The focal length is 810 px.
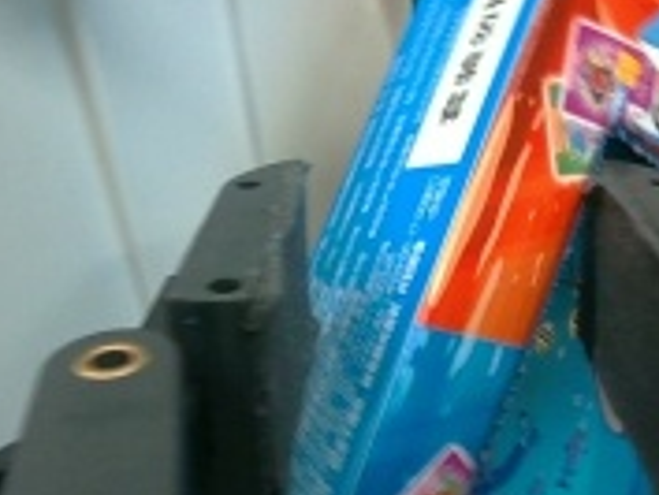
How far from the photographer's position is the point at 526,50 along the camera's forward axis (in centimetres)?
11.7

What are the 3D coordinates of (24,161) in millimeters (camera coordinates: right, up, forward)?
(-39, 11, 107)

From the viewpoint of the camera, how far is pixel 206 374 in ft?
0.25

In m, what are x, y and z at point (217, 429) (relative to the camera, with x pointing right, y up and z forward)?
(-0.011, -0.018, 0.079)

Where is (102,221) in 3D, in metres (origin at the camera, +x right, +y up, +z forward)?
(-0.033, 0.004, 0.121)

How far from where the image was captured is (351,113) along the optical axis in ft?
0.56

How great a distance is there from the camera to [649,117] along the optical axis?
0.12 meters

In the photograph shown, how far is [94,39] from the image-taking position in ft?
0.36

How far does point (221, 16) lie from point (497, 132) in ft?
0.16

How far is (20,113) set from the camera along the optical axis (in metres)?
0.10

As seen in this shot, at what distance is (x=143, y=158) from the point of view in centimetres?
12.5

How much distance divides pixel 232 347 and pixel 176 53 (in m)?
0.06

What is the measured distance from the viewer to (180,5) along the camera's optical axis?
4.83 inches

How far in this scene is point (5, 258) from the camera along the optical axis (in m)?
0.11

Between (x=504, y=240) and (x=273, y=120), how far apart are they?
0.06 metres

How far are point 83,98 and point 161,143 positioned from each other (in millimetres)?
17
